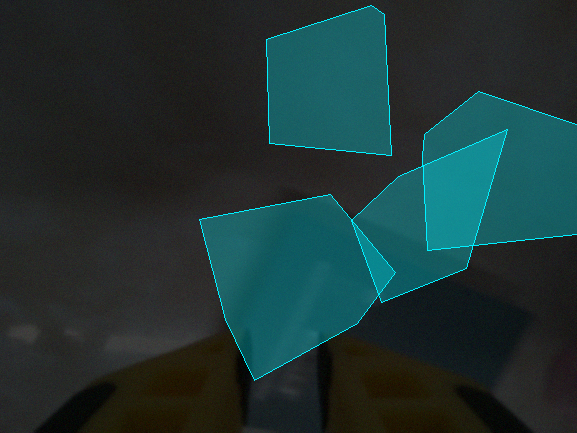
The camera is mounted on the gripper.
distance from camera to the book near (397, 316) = 16cm
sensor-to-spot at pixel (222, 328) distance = 15cm
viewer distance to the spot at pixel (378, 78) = 14cm
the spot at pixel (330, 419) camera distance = 8cm
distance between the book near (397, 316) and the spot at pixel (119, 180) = 13cm
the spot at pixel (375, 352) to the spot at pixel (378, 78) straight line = 11cm
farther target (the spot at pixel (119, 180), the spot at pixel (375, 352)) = the spot at pixel (119, 180)
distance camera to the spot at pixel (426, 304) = 16cm
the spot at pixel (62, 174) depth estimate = 12cm
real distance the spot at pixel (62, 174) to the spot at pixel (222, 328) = 8cm
